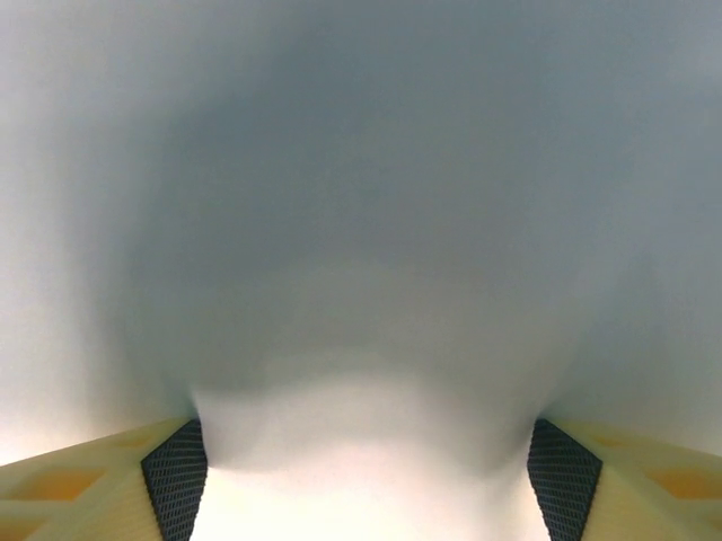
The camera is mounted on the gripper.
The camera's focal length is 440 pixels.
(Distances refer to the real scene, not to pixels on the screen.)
Please give distance of point (181, 365) from point (378, 296). Roughly is fine. Answer in a sentence. -> Point (181, 365) and point (378, 296) sit about 4 cm from each other.
please estimate depth for point (378, 296)
Roughly is fine. Answer in a sentence. -> The camera's distance to point (378, 296) comes out to 7 cm.
Give me the range from the camera to point (612, 329). Roughly is fine. Answer in a sentence. -> Point (612, 329) has a depth from the camera of 8 cm.
